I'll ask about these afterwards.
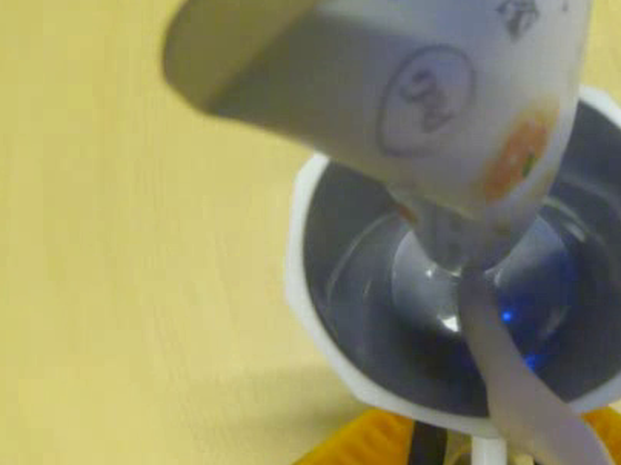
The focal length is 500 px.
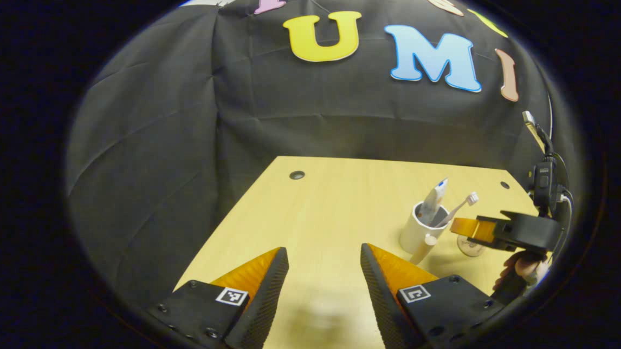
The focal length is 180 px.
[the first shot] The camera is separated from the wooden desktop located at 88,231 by 30.9 cm.
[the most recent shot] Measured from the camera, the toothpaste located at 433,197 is 25.9 cm away.
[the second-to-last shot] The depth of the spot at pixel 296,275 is 10.0 cm.
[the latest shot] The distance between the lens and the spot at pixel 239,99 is 78.6 cm.
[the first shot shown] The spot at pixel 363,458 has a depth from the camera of 10.5 cm.
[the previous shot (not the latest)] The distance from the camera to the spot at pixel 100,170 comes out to 31.5 cm.
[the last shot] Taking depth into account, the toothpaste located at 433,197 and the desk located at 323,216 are 30.5 cm apart.
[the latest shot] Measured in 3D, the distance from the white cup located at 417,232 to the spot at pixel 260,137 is 85.2 cm.
